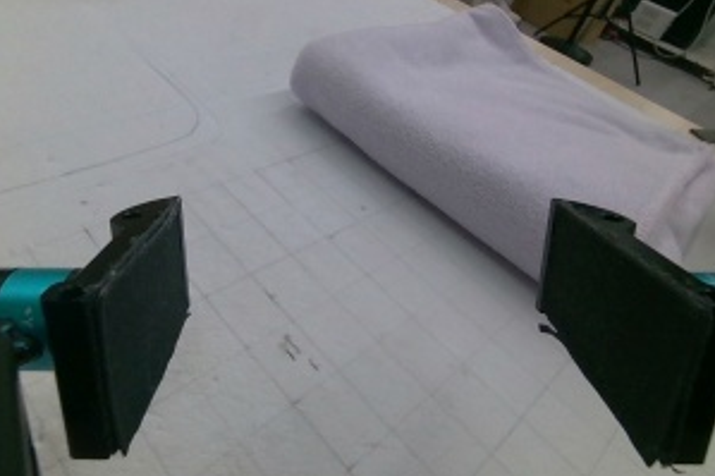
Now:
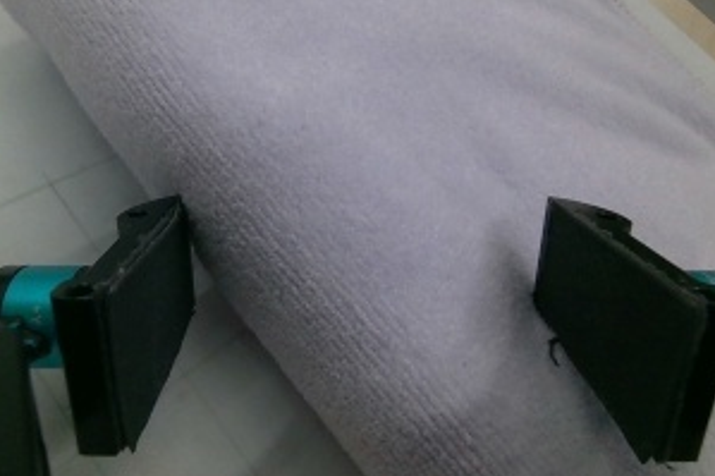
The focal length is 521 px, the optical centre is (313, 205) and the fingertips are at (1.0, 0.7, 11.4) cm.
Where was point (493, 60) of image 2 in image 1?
[496, 96]
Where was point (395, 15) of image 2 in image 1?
[448, 81]
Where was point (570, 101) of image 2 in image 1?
[537, 110]
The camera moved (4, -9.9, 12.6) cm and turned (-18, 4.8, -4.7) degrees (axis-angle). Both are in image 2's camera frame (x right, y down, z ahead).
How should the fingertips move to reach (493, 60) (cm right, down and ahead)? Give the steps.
In image 1: (496, 96)
Lens distortion: small
Corrected for the turn = (496, 96) rotated by (18, -4.8, 4.7) degrees = (483, -71)
Disparity in y = -71 - 60 = -131 px
Pixels from centre = -71 - 205 = -276 px
Depth = (focal length * move down - pixels from centre * move ahead) / disparity = (521 * (-9.9) - (-276) * 12.6) / (-131) = (-5157.9 - (-3477.6)) / (-131) = -1680.3 / (-131) = 12.8 cm
Right of the camera = (x - centre x) * depth / focal length = (493 - 313) * 12.8 / 521 = 4.4 cm
Down from the camera = (y - centre y) * depth / focal length = (60 - 205) * 12.8 / 521 = -3.6 cm
From the fingertips = (right, down, depth) - fingertips = (4.4, -3.6, 12.8) - (1.0, 0.7, 11.4) = (3.4, -4.3, 1.4) cm
Between the fingers? no
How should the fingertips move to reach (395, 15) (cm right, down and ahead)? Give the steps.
In image 1: (448, 81)
Lens distortion: small
Corrected for the turn = (448, 81) rotated by (18, -4.8, 4.7) degrees = (435, -96)
Disparity in y = -96 - 15 = -111 px
Pixels from centre = -96 - 205 = -301 px
Depth = (focal length * move down - pixels from centre * move ahead) / disparity = (521 * (-9.9) - (-301) * 12.6) / (-111) = (-5157.9 - (-3792.6)) / (-111) = -1365.3 / (-111) = 12.3 cm
Right of the camera = (x - centre x) * depth / focal length = (395 - 313) * 12.3 / 521 = 1.9 cm
Down from the camera = (y - centre y) * depth / focal length = (15 - 205) * 12.3 / 521 = -4.5 cm
From the fingertips = (right, down, depth) - fingertips = (1.9, -4.5, 12.3) - (1.0, 0.7, 11.4) = (0.9, -5.2, 0.9) cm
Between the fingers? no
